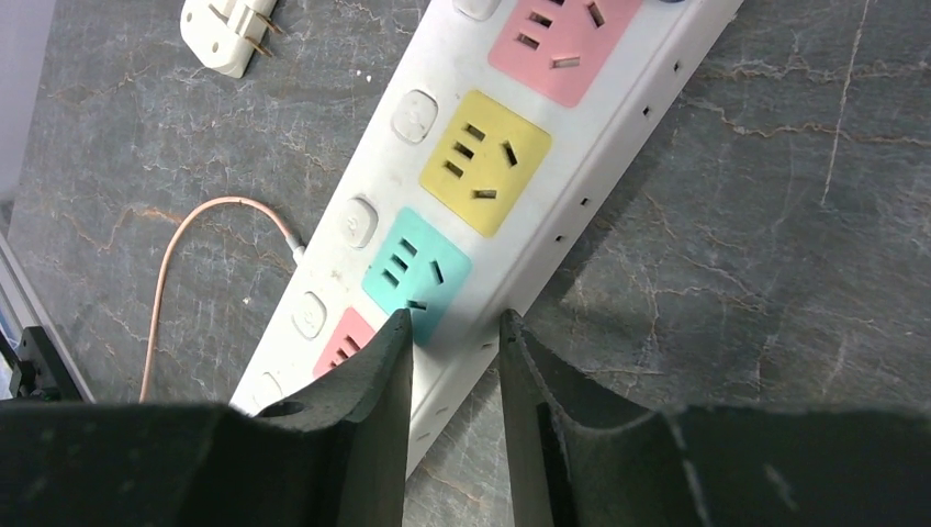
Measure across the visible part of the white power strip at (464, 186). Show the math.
Real size ≈ 8.0 cm
Edges: (371, 121), (563, 256)
Size in the image = √((563 − 371)² + (256 − 121)²) = 235 px
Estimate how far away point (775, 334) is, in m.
0.125
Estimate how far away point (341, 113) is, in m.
0.215
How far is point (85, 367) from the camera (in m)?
0.361
